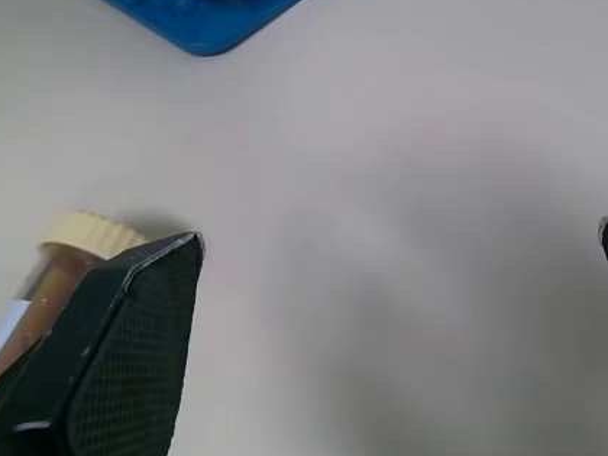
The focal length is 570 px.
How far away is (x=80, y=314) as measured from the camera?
0.226 ft

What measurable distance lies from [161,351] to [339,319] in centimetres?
9.5

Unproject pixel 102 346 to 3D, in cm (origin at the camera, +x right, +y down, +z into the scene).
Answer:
(-2.2, 1.3, 6.5)

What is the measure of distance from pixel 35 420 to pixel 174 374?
0.096 ft

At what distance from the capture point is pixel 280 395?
0.156 m

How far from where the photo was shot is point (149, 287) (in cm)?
7.8

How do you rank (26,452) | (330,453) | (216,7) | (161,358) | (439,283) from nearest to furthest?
(26,452) < (161,358) < (330,453) < (439,283) < (216,7)

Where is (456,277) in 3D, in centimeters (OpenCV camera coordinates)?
(4.7, 1.5, 17.3)

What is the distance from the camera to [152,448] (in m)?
0.076

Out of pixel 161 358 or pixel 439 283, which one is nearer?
pixel 161 358

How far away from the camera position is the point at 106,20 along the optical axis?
0.272 metres

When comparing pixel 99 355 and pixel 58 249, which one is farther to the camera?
pixel 58 249

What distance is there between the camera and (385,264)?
0.180 metres

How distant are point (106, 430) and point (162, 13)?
23.0 cm

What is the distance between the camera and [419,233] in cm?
18.5

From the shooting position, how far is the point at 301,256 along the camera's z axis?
0.184 meters

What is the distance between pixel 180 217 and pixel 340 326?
0.224 ft

